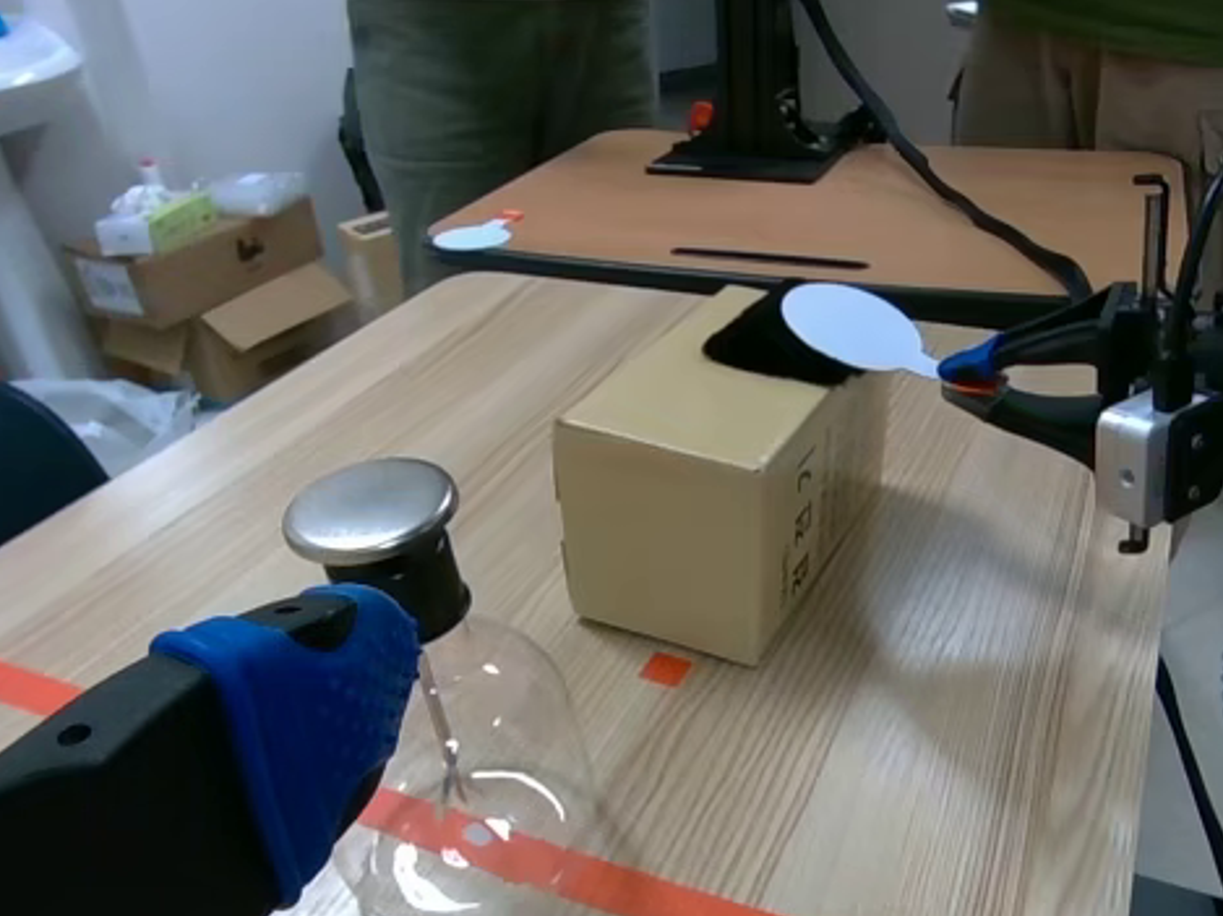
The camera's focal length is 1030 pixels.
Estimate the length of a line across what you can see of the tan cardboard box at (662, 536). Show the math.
Real size ~ 13.5 cm
Endpoints: (605, 622), (768, 379)
Apparent size = sqrt((768 - 605)**2 + (622 - 379)**2) = 293 px
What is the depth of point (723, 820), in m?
0.396
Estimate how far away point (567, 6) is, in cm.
119.7
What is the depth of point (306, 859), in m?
0.096
